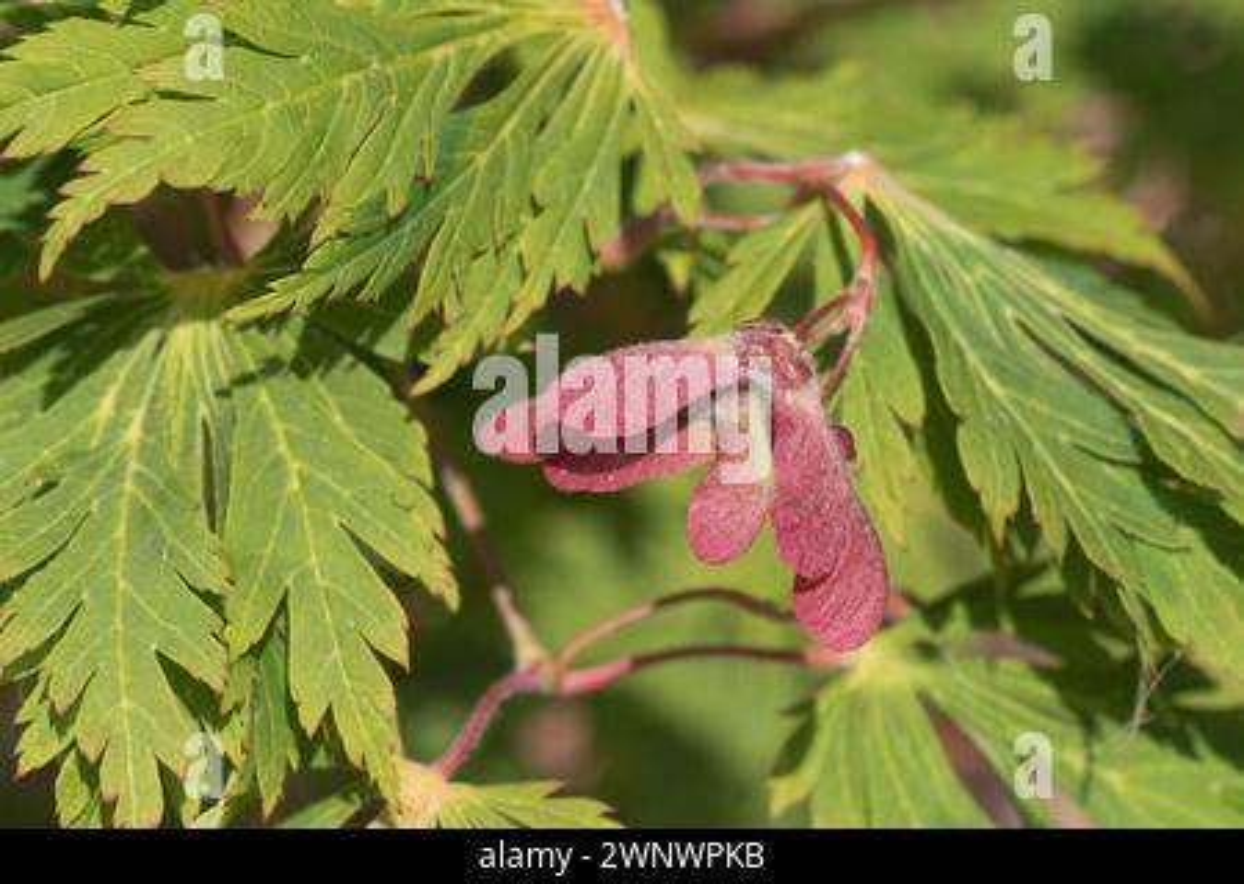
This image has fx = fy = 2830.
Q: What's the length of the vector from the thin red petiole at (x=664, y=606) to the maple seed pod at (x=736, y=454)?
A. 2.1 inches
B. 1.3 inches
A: A
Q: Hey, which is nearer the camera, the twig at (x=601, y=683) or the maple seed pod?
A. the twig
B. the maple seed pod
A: B
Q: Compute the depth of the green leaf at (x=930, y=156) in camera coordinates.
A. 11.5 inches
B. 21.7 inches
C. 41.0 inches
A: A
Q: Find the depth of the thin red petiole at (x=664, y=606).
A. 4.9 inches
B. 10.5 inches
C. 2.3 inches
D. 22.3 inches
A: B
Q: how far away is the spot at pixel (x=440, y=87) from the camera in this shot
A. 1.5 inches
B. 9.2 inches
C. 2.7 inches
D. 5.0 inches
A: B
